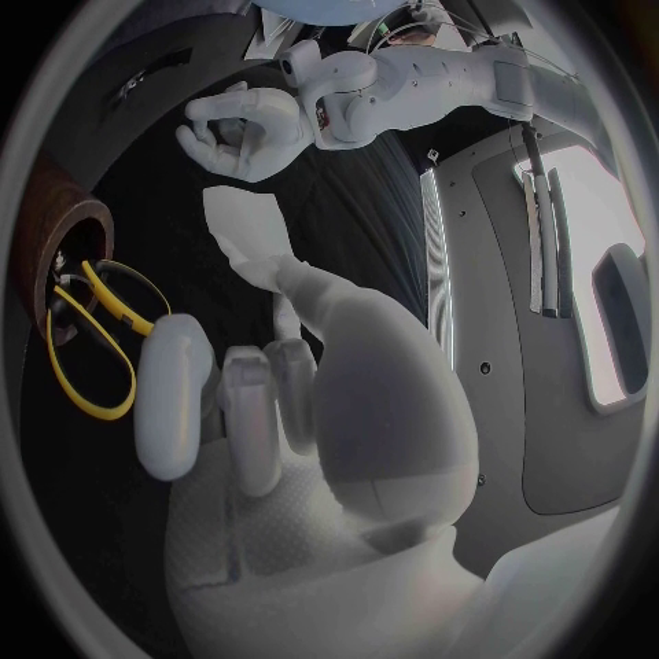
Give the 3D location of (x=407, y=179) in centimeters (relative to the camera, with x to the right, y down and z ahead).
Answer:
(95.3, -138.4, 174.7)

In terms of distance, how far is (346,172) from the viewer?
95.3 centimetres

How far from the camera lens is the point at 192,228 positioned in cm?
40.0

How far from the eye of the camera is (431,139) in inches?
71.40

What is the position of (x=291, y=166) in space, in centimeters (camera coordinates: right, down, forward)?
(-14.3, -56.3, 67.8)

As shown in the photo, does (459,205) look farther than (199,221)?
Yes

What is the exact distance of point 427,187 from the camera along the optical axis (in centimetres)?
204.1

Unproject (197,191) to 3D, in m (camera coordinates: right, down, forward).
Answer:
(-0.372, -0.320, 0.405)

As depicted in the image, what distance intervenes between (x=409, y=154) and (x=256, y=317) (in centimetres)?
289.6

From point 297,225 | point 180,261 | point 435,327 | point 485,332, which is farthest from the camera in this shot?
point 435,327

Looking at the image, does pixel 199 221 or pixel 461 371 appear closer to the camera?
pixel 199 221

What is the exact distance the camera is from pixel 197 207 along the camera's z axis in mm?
407

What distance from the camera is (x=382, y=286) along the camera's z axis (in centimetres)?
107.4

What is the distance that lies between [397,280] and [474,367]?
31.17 inches

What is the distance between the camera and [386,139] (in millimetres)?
1538

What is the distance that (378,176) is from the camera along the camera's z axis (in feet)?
4.058

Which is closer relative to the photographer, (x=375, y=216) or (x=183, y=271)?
(x=183, y=271)

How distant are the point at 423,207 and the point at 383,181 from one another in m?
1.084

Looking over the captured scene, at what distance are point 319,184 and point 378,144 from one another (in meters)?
1.119

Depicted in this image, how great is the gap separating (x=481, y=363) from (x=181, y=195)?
5.813 ft

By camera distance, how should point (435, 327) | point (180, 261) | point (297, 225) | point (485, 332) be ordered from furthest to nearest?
point (435, 327) → point (485, 332) → point (297, 225) → point (180, 261)

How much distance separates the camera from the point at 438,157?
6.366 feet

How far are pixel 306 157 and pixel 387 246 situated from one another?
71.5 cm
